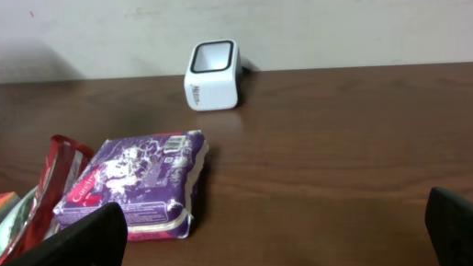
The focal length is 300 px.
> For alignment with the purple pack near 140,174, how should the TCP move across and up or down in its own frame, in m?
left: 0.129 meters, down: 0.109 meters
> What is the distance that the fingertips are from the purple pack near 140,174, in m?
~0.242 meters
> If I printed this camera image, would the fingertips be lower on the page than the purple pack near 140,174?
yes
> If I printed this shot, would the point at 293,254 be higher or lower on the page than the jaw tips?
lower
